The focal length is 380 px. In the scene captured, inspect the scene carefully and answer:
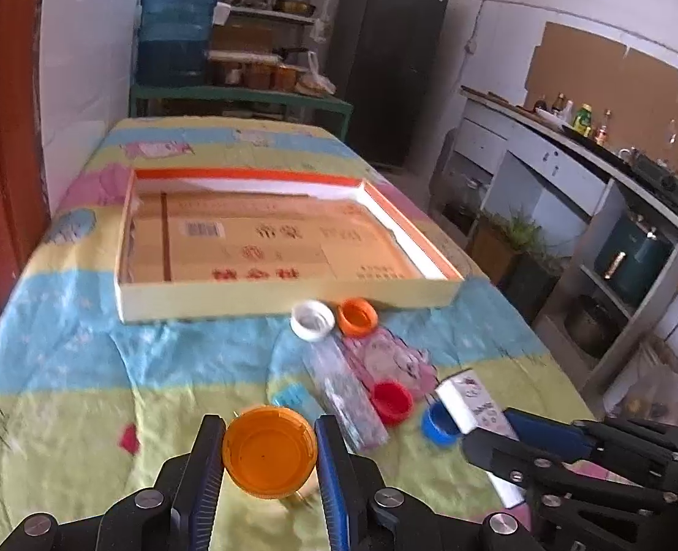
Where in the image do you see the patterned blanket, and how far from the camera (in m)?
(65,373), 0.186 m

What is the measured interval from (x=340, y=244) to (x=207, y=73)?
116.5 cm

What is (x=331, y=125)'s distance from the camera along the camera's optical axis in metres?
2.38

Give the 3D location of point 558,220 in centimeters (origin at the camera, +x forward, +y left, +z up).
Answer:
(154.2, -102.9, 28.5)

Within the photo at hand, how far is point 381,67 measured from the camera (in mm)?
2191

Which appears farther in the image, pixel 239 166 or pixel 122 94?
pixel 122 94

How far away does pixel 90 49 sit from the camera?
43.0cm

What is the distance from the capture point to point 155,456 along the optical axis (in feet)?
0.55

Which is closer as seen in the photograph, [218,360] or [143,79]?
[218,360]

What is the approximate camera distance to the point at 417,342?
0.31 meters

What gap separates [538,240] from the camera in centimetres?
148.4

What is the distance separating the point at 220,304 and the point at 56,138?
311mm

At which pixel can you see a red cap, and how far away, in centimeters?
(392, 401), 24.7 centimeters

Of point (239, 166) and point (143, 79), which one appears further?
point (143, 79)

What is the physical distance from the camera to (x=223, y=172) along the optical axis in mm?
432

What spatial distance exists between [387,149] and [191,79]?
5.504 ft

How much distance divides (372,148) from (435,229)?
2155mm

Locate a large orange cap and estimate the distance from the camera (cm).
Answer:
(271, 450), 10.8 cm

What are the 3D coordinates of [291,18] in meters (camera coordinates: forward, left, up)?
(1.995, 0.210, 1.652)

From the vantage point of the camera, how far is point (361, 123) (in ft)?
7.84
